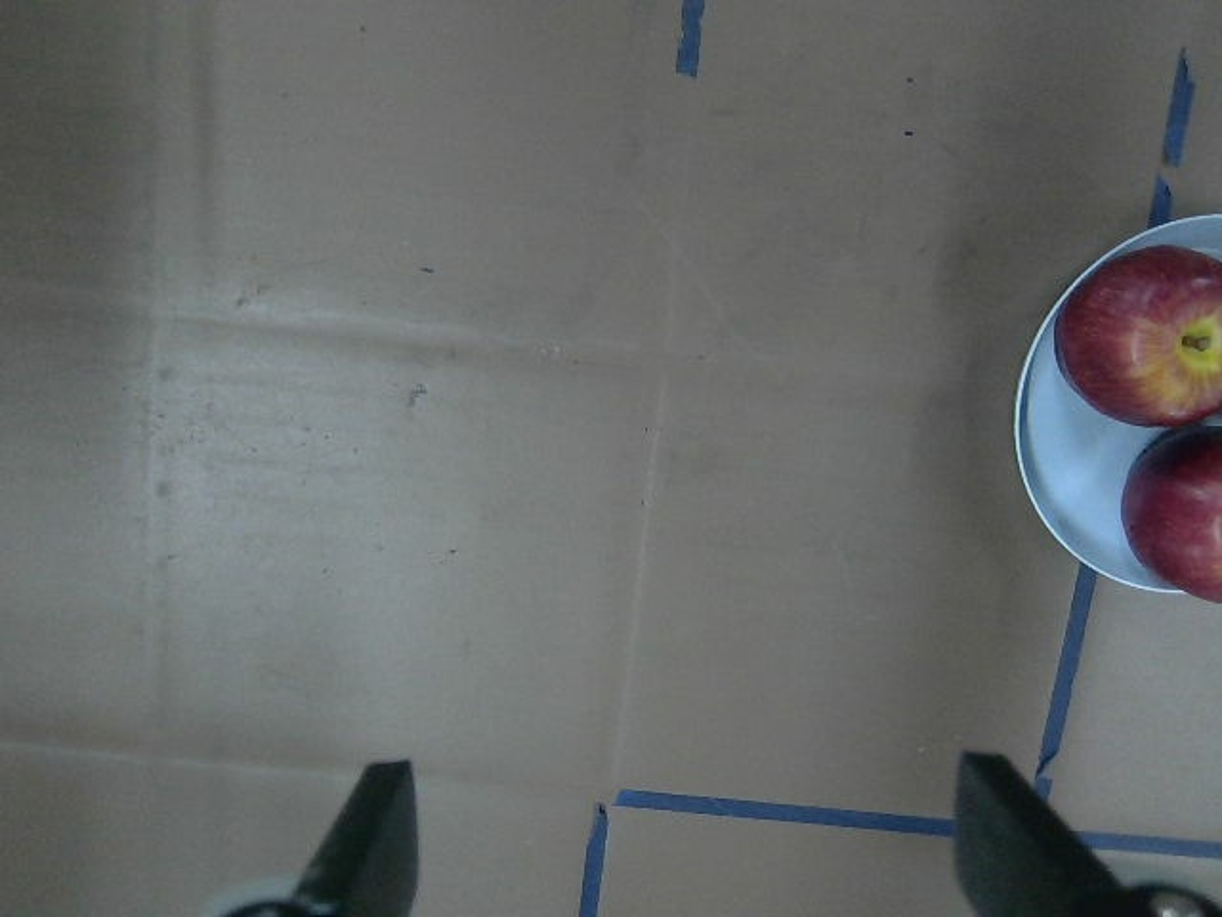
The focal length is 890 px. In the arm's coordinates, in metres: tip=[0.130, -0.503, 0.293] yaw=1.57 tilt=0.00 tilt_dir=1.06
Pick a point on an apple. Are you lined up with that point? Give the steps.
Apple: pixel (1138, 325)
Where the gripper would land: (637, 506)
Error right in the image ≈ 0.210 m
Error up in the image ≈ 0.085 m
Image right, in the arm's axes = (cos(yaw), sin(yaw)) = (cos(1.57), sin(1.57)) = (0.001, 1.000)
Image up, in the arm's axes = (-sin(yaw), cos(yaw)) = (-1.000, 0.001)
Move = error right × image right + error up × image up = 0.210 × (0.001, 1.000) + 0.085 × (-1.000, 0.001) = (-0.085, 0.210) m
New position = tip + move = (0.130, -0.503) + (-0.085, 0.210) = (0.045, -0.293) m
Distance to move = √((-0.085)² + 0.210²) = 0.227 m
Lined up (within 0.02 m)? 0.227 ≥ 0.02, so no
